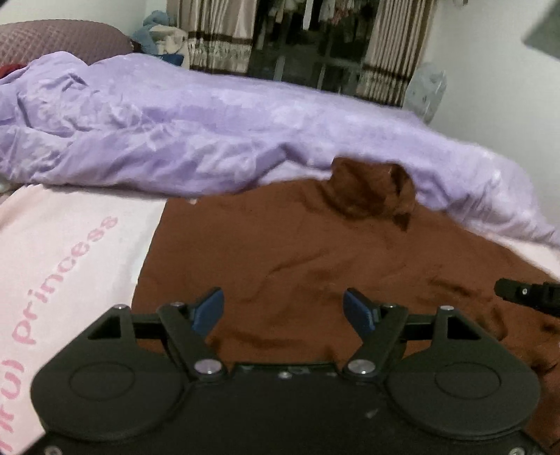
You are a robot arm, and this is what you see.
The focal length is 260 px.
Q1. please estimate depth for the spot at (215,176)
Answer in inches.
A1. Estimated at 15.7 in.

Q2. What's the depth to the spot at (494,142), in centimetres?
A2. The spot at (494,142) sits about 132.9 cm away.

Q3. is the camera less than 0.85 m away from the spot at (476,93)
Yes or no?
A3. No

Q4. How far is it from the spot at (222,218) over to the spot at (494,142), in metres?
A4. About 1.946 m.

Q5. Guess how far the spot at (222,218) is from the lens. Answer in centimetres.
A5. 30.6 cm, roughly.

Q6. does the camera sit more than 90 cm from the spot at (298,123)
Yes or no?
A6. No

